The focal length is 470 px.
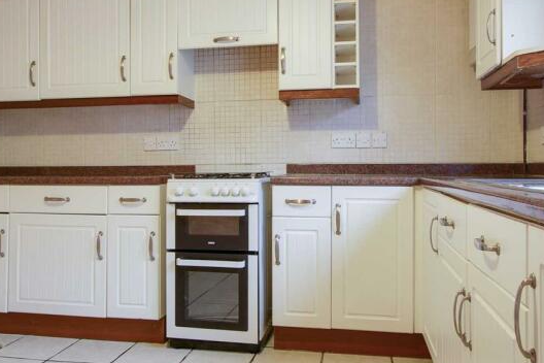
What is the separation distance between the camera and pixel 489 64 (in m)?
2.23

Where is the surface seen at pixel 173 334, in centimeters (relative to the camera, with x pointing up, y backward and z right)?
(-82, -253, -53)

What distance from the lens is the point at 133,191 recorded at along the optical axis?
2598mm

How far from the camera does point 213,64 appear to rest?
10.2ft

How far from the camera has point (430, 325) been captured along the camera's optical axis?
2080 millimetres

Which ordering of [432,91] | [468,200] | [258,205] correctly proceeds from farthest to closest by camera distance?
[432,91] → [258,205] → [468,200]

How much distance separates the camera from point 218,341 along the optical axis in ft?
8.19

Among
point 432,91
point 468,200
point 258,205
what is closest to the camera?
point 468,200

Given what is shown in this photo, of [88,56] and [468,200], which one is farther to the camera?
[88,56]

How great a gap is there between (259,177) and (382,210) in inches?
26.1

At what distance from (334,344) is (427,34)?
192 cm

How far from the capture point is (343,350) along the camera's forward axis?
2469 mm

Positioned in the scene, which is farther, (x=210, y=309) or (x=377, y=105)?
(x=377, y=105)

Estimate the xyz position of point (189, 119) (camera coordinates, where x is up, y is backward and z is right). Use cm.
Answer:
(42, -317, -56)

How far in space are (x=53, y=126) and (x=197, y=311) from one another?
178cm

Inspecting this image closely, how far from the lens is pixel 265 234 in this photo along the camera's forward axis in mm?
2632

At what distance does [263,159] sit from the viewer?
3085mm

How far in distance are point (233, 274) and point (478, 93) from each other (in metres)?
1.81

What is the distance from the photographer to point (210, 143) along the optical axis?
10.3 ft

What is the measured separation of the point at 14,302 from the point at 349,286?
190 cm

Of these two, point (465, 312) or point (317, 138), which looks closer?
point (465, 312)

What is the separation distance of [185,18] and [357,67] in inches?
42.2

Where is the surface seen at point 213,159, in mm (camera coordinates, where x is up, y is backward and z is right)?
(149, -3138, -387)
